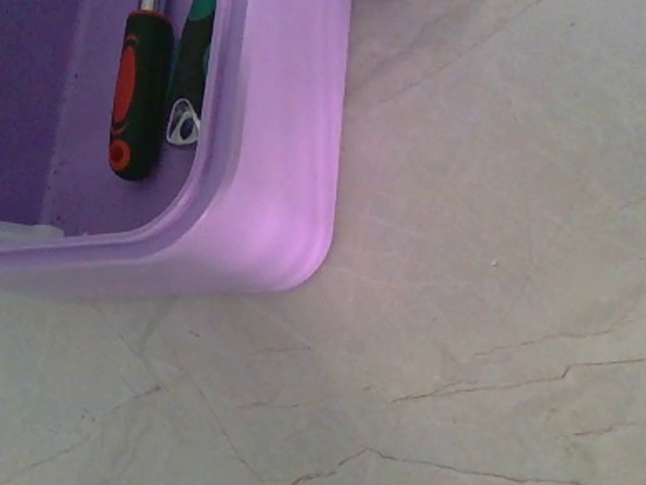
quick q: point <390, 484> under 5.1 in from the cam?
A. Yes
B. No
B
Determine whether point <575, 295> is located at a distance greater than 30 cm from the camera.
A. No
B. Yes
A
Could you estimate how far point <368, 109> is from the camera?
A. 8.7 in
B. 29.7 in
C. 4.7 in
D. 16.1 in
A
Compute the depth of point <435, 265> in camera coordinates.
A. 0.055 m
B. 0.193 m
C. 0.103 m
B
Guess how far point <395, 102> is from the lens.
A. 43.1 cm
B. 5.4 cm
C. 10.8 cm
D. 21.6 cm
D
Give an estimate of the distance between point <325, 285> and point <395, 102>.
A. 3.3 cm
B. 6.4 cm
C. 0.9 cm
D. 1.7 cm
B
